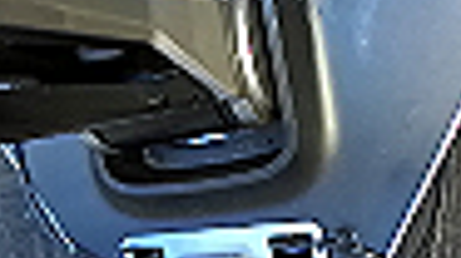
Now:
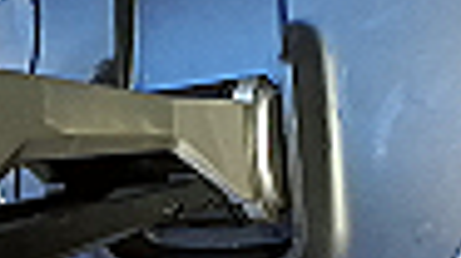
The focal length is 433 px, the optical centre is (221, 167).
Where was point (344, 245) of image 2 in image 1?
[335, 142]
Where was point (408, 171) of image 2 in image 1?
[393, 58]
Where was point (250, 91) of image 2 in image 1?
out of view
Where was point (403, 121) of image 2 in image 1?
[384, 9]
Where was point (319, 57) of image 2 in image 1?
out of view
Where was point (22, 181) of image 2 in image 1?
hidden
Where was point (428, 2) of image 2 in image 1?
out of view
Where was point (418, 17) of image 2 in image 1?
out of view
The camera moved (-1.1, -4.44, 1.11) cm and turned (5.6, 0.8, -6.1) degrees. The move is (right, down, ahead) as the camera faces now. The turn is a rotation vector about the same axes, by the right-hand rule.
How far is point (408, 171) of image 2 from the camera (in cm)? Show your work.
Match in image 1: (393, 58)
Lens distortion: small
Without the rotation = (393, 58) rotated by (-5.6, -0.8, 6.1) degrees = (391, 120)
Disparity in y = 120 - 171 = -51 px
Pixels from centre = 120 - 167 = -47 px
Depth = (focal length * move down - pixels from centre * move ahead) / disparity = (433 * (-4.44) - (-47) * 1.11) / (-51) = (-1922.52 - (-52.17)) / (-51) = -1870.35 / (-51) = 36.7 cm
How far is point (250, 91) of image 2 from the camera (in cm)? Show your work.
Match in image 1: out of view, so can't triangulate
Depth ~ 34.6 cm
